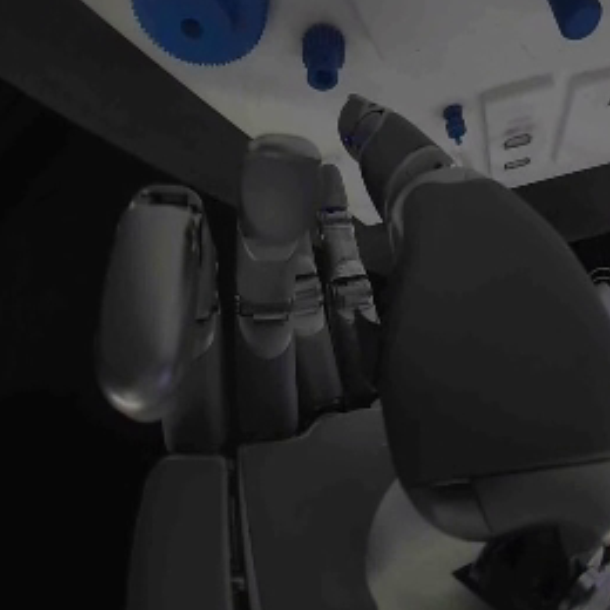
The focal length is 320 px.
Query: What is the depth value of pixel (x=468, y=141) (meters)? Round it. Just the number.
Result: 0.21
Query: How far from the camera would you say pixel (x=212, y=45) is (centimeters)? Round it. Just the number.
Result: 12
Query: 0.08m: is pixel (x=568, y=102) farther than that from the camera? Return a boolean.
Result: True
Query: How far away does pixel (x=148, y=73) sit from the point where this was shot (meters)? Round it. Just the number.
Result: 0.16
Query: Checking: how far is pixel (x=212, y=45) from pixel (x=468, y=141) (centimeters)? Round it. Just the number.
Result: 20
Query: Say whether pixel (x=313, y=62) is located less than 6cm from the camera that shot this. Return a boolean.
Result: False
